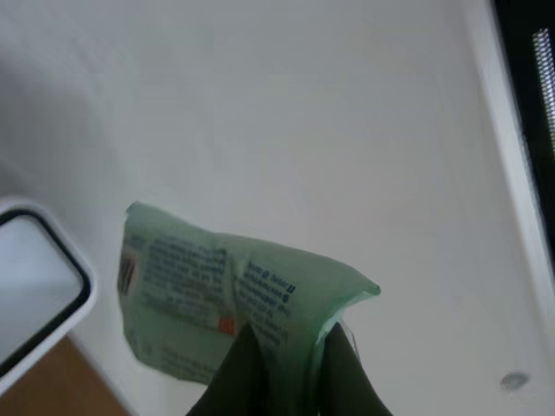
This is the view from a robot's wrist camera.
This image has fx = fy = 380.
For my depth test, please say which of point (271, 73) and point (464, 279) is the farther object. point (464, 279)
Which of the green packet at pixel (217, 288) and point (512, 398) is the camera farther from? point (512, 398)
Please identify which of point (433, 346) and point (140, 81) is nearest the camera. point (140, 81)
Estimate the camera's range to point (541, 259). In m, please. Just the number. 0.281
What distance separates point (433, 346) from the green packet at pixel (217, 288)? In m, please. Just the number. 0.250
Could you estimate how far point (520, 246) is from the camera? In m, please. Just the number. 0.254
